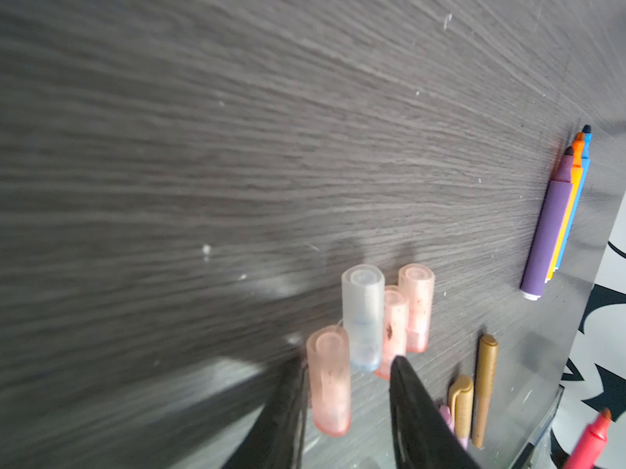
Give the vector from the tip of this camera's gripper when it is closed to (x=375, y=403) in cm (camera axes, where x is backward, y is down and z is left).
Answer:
(-4.1, 3.5, -2.1)

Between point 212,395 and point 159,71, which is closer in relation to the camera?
point 159,71

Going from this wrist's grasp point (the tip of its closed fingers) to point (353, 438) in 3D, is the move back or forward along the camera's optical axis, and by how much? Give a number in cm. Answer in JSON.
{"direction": "forward", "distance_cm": 3.9}

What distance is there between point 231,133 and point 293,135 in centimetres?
1.7

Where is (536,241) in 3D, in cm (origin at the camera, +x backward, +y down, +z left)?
(-19.8, 0.6, -18.9)

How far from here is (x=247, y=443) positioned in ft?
0.200

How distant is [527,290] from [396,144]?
20.8cm

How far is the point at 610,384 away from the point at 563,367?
130mm

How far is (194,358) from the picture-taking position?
0.079m

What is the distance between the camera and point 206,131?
0.211ft

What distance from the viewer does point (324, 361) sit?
9.1 centimetres

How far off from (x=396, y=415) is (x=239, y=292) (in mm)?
61

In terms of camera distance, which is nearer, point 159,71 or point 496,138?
point 159,71

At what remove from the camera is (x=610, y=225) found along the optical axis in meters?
0.415

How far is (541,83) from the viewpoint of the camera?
0.465ft

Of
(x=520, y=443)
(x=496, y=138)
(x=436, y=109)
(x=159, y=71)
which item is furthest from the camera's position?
(x=520, y=443)

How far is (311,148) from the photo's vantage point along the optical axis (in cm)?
7.8

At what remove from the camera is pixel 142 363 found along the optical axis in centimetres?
7.3

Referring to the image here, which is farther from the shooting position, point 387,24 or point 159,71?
point 387,24

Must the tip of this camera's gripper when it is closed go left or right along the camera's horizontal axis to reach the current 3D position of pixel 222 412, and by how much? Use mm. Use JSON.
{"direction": "left", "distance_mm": 40}

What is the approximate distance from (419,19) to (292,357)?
0.394ft

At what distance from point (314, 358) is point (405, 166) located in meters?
0.075

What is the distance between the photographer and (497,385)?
258mm

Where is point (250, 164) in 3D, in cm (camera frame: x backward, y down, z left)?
(-7.1, -1.7, 1.6)

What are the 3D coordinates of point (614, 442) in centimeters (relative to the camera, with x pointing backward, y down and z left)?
(-50.8, 43.1, -66.2)

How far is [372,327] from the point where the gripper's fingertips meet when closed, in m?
0.018

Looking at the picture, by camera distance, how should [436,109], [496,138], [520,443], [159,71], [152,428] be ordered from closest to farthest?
[159,71] < [152,428] < [436,109] < [496,138] < [520,443]
